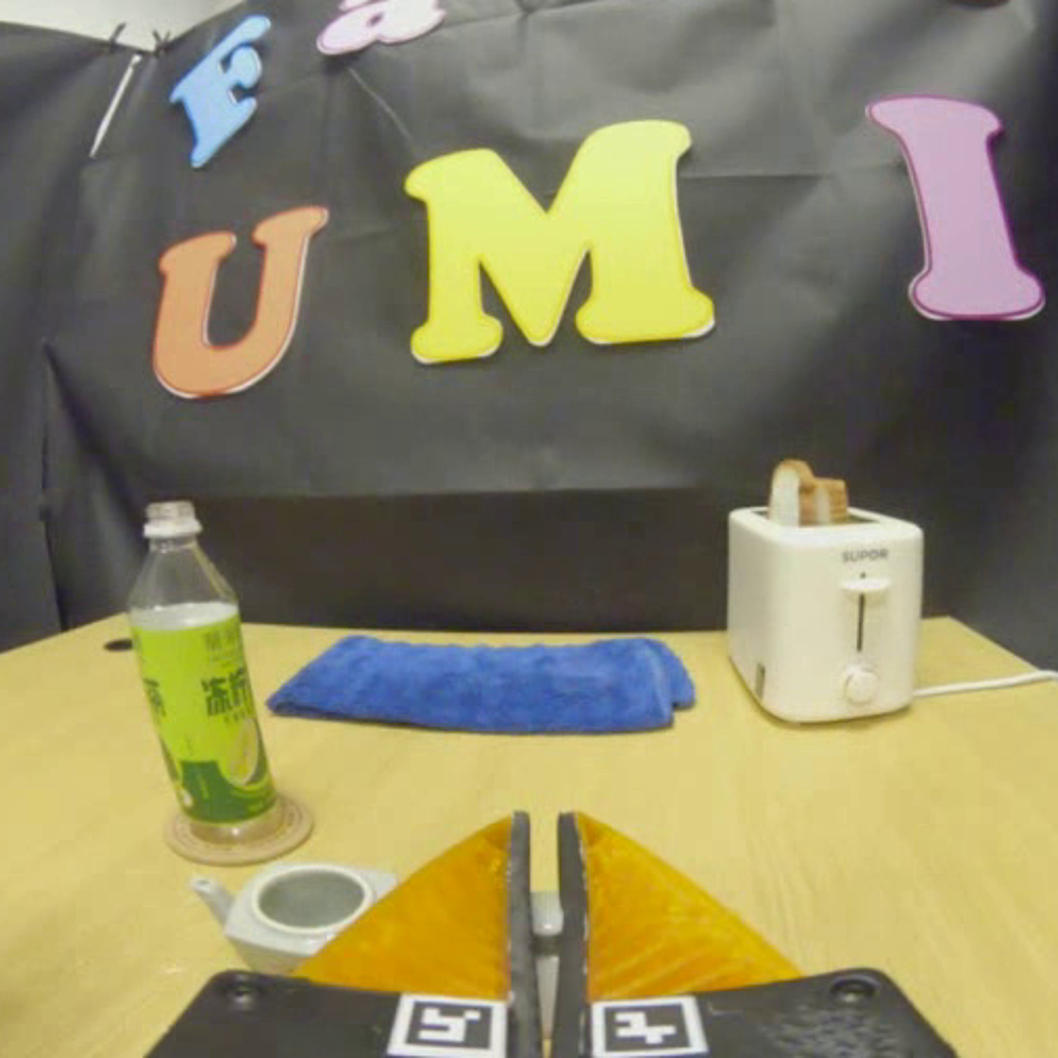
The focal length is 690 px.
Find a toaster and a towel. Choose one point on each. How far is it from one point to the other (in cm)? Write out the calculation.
Toaster: at (824, 610), depth ≈ 47.4 cm
Towel: at (487, 684), depth ≈ 61.5 cm
Difference in the image plane ≈ 26.8 cm
Depth difference = 61.5 - 47.4 = 14.1 cm
Distance = √(difference in the image plane² + depth difference²) = √(26.8² + 14.1²) = 30.3 cm
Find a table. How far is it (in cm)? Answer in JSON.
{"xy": [985, 883], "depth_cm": 25.0}
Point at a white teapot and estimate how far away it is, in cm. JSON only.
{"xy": [294, 910], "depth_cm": 22.8}
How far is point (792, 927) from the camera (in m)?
0.259
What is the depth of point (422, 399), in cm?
82.4
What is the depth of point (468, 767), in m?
0.468
